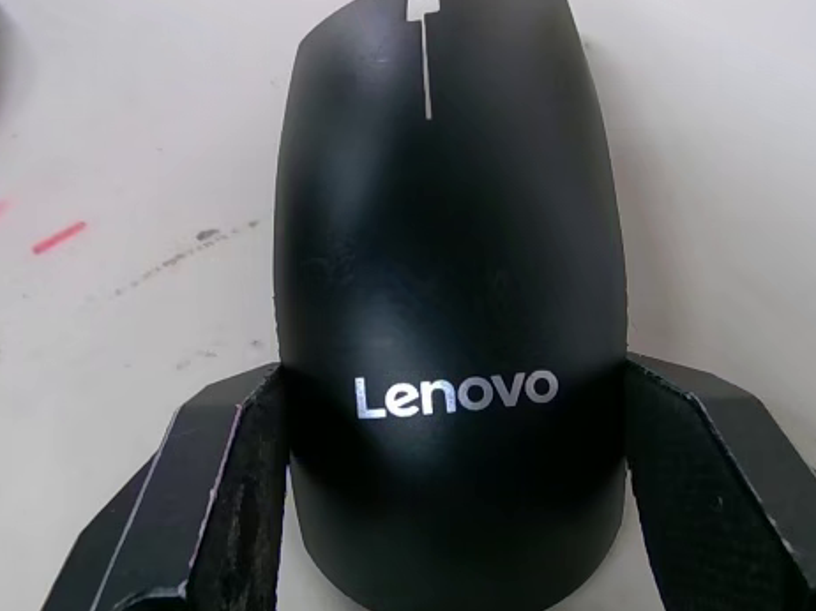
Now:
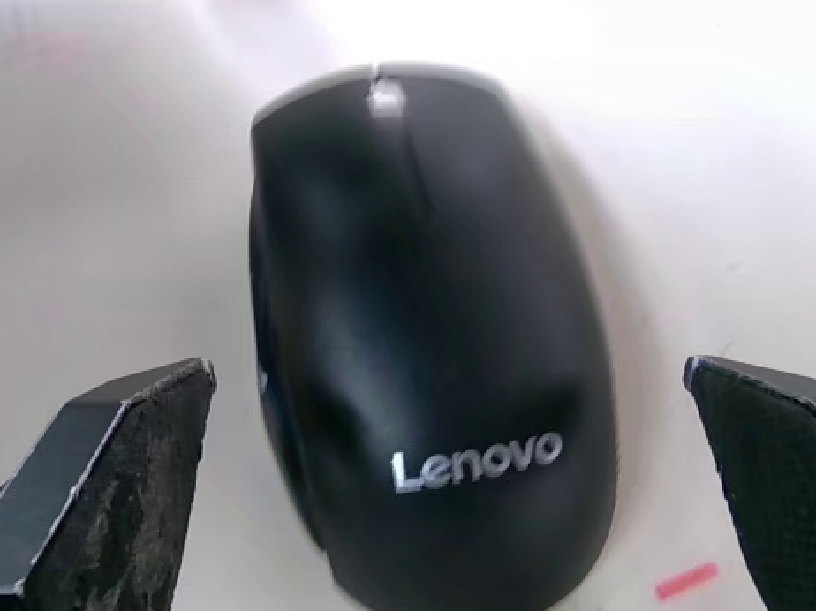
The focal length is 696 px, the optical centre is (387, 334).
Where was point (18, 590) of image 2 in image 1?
on the gripper
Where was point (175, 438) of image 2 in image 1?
on the gripper
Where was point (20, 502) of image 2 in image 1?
on the gripper
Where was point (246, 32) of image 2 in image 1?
out of view
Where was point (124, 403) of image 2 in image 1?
on the gripper
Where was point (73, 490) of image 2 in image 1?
on the gripper
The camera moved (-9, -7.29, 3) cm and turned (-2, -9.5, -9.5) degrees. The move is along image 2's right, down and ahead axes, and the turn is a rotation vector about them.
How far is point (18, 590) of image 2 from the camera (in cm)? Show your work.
Same point in image 1: it moves with the camera, so can't triangulate
Depth ≈ 5.4 cm
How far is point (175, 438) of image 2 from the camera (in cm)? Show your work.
Same point in image 1: it moves with the camera, so can't triangulate
Depth ≈ 8.0 cm
